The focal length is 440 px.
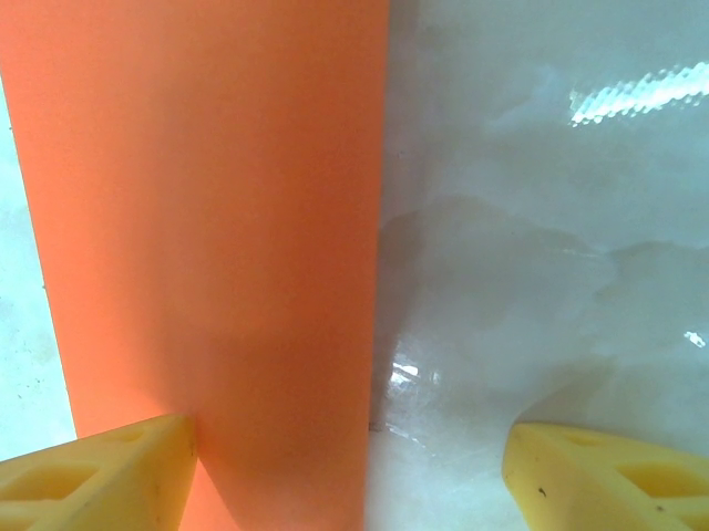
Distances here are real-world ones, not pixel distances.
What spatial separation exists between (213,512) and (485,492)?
62 millimetres

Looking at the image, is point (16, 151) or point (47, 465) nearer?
point (47, 465)

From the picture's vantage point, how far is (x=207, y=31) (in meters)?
0.068

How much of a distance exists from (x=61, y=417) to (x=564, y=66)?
0.458ft

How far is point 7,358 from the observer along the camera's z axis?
0.371 feet

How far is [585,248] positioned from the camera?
7.1 cm

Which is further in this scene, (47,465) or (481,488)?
(481,488)

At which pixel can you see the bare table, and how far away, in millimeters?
(532, 221), 71 millimeters

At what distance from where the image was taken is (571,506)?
0.232ft

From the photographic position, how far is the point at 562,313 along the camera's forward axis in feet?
0.246

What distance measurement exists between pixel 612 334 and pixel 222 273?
6.9 cm

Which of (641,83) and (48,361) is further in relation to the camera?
(48,361)

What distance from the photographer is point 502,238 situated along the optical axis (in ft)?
0.241

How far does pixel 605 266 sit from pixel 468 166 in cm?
2.8

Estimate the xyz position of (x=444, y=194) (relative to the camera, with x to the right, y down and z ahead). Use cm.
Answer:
(1.5, -1.3, 7.3)

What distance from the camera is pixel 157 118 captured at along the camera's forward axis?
0.244 ft

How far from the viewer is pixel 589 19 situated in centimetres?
6.1

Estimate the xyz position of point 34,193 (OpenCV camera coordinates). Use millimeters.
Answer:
(-66, -16, 88)

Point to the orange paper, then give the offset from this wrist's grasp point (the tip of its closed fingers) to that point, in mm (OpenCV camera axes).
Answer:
(211, 221), offset (-26, -44, -16)
